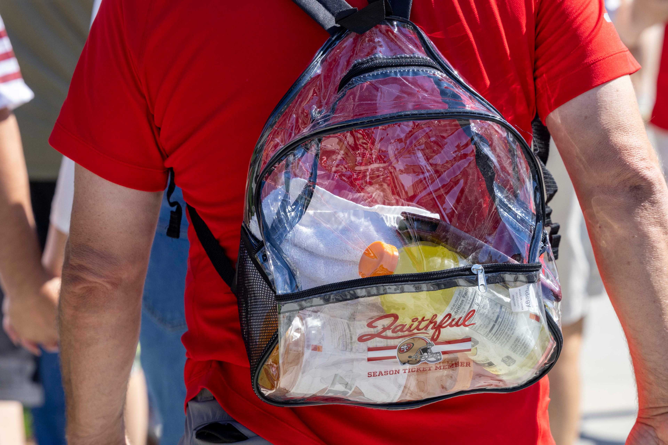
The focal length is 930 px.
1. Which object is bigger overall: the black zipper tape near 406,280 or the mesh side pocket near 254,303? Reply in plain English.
Size-wise, of the black zipper tape near 406,280 and the mesh side pocket near 254,303, the bigger one is the black zipper tape.
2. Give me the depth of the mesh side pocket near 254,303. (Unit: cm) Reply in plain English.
Along the camera's viewing axis, the mesh side pocket near 254,303 is 105.4 cm out.
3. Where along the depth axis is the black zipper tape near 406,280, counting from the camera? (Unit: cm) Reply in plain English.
The distance between the lens and the black zipper tape near 406,280 is 98.4 cm.
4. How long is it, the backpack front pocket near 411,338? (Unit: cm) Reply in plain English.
The maximum extent of the backpack front pocket near 411,338 is roughly 32.0 cm.
